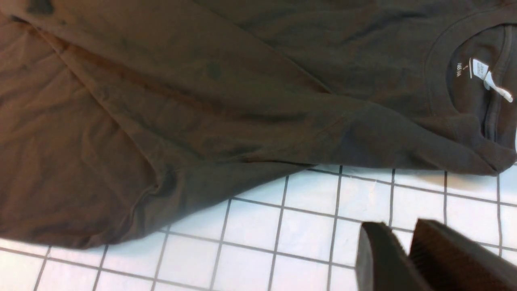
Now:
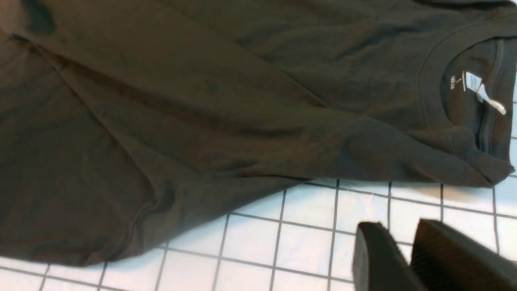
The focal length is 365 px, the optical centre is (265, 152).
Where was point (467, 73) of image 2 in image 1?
[474, 60]
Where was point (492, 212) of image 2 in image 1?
[496, 201]
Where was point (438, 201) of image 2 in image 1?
[441, 189]
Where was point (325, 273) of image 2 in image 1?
[326, 258]
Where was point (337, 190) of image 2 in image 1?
[339, 176]
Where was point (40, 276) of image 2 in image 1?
[41, 257]
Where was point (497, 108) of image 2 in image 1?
[503, 95]
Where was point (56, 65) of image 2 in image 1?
[57, 47]
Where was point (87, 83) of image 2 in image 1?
[88, 65]
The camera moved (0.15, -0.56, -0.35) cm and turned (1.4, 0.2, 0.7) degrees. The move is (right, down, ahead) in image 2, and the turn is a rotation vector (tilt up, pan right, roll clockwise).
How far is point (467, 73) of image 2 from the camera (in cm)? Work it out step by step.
Same point in image 1: (474, 60)
Lens distortion: small
Corrected for the turn = (474, 60) rotated by (-1.4, -0.2, -0.7) degrees = (470, 67)
Disparity in y = 67 - 73 = -6 px, too small to triangulate
Depth ≈ 37.6 cm
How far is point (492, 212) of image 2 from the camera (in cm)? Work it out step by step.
Same point in image 1: (496, 201)
Lens distortion: small
Corrected for the turn = (496, 201) rotated by (-1.4, -0.2, -0.7) degrees = (496, 207)
Disparity in y = 207 - 212 = -5 px, too small to triangulate
Depth ≈ 32.9 cm
